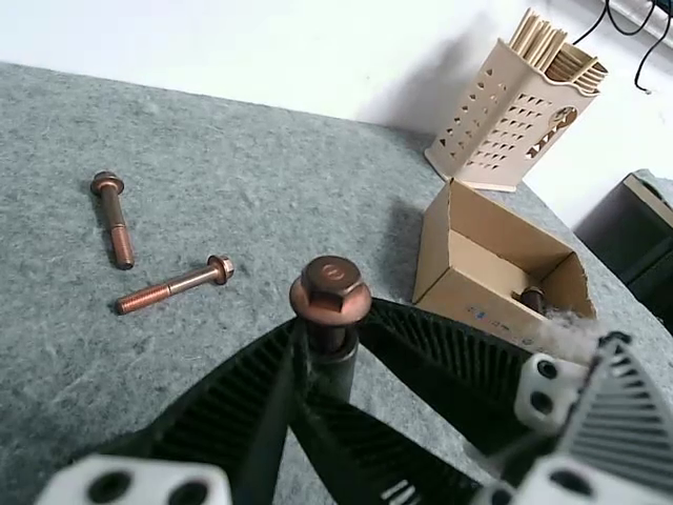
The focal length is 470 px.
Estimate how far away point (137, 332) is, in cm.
26.2
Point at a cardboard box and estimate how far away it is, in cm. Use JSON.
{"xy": [482, 253], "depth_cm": 49.7}
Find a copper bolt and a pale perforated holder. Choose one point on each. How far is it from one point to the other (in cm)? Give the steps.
Copper bolt: at (218, 270), depth ≈ 30.6 cm
Pale perforated holder: at (512, 113), depth ≈ 52.2 cm
Gap across the image ≈ 31.6 cm
Depth gap = 52.2 - 30.6 = 21.6 cm
Straight-line distance = √(gap across the image² + depth gap²) = √(31.6² + 21.6²) = 38.3 cm
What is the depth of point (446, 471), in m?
0.11
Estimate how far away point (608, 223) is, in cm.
112.2
